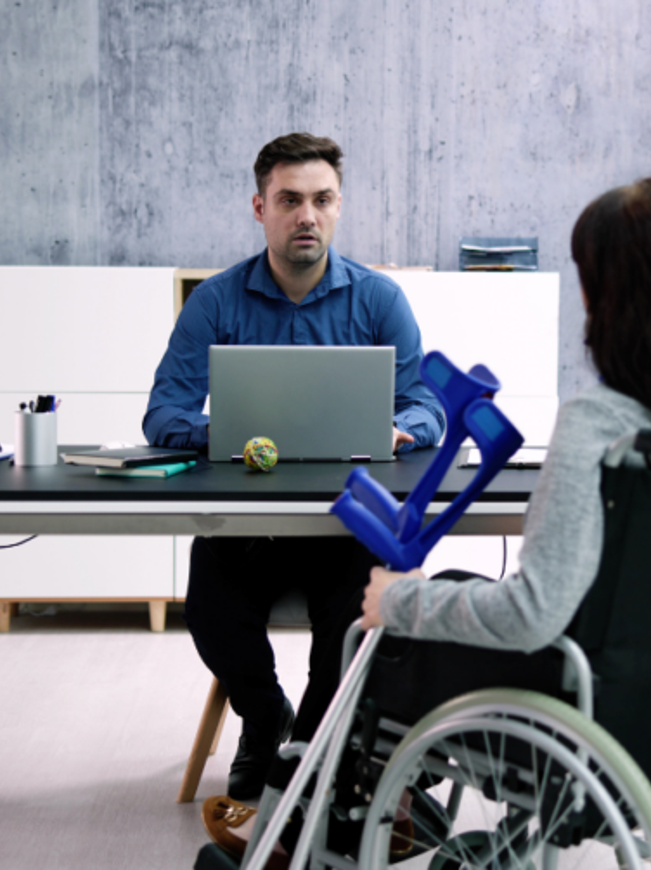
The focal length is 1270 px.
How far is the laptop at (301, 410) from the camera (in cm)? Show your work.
Edges: (208, 403), (395, 403)
Actual span ≈ 35.8 cm
Apparent span = 395 - 208 = 187 px
Depth = focal length · actual span / apparent span = 1270 · 35.8 / 187 = 243.1 cm
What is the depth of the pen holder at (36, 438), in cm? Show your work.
Edges: (36, 412), (36, 466)
Actual span ≈ 10.5 cm
Apparent span = 466 - 412 = 54 px
Depth = focal length · actual span / apparent span = 1270 · 10.5 / 54 = 246.9 cm
